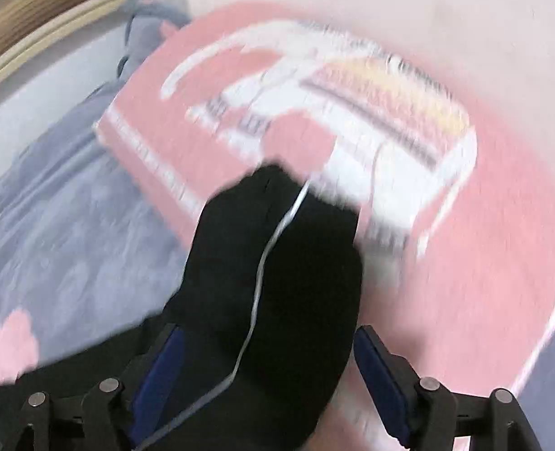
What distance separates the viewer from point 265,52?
0.978 ft

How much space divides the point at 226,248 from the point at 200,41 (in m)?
0.332

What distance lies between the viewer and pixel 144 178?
12.97 inches

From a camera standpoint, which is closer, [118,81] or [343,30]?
[343,30]

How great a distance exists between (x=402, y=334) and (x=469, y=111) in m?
0.249

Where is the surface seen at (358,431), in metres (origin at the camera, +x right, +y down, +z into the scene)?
(0.070, 0.172, 0.178)

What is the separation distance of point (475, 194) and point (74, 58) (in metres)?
0.784

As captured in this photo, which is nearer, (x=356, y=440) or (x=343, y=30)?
(x=356, y=440)

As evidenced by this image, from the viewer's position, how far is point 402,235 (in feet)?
0.650

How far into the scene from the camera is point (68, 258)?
0.350m

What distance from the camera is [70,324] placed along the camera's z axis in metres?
0.292

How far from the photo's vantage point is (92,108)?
1.660 ft

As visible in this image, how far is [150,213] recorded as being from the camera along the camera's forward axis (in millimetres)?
379

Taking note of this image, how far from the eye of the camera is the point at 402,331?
0.181 meters

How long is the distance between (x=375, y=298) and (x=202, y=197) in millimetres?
186

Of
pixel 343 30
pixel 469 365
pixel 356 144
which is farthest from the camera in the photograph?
pixel 343 30

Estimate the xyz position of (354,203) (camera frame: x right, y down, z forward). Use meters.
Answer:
(0.061, -0.018, 0.215)

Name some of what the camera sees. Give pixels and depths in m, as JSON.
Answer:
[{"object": "bedsheet", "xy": [59, 235], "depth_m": 0.374}, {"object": "black sleeve", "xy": [273, 280], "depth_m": 0.228}]
